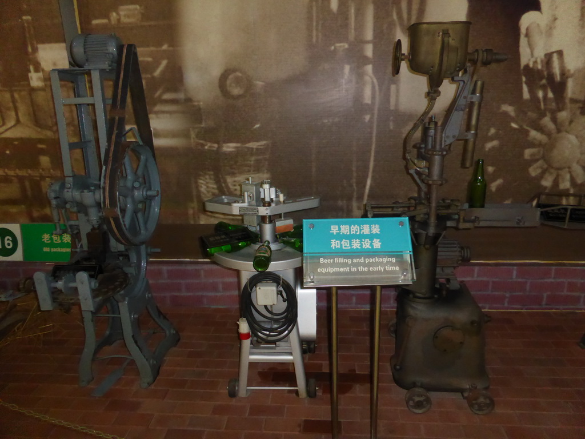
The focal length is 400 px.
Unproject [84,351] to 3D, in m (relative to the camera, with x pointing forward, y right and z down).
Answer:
(2.64, -1.37, 0.87)

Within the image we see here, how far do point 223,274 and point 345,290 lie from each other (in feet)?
3.54

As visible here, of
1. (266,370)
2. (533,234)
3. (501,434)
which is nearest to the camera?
(501,434)

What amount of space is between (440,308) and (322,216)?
1224 mm

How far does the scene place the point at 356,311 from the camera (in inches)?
137

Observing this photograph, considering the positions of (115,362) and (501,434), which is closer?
(501,434)

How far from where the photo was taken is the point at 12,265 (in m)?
3.64

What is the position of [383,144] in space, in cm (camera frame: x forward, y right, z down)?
(311, 71, -58)

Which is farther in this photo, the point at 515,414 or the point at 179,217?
the point at 179,217

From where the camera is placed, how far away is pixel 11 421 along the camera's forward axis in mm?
2318

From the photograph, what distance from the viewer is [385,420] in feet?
7.43

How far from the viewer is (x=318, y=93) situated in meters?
3.04

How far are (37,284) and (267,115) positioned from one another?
191 centimetres

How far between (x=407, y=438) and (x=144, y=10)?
3328 millimetres

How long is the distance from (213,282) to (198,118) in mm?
1413

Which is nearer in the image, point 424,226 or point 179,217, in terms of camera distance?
point 424,226

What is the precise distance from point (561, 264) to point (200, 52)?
3.32 m

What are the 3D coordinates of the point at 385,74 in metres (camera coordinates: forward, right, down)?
(2.96, 0.69, -1.07)

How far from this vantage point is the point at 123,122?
2.38 metres

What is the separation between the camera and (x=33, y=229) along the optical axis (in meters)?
3.52

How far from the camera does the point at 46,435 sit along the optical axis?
7.27 feet

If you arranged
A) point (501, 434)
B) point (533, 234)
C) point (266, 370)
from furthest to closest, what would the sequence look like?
point (533, 234)
point (266, 370)
point (501, 434)

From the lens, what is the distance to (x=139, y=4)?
117 inches
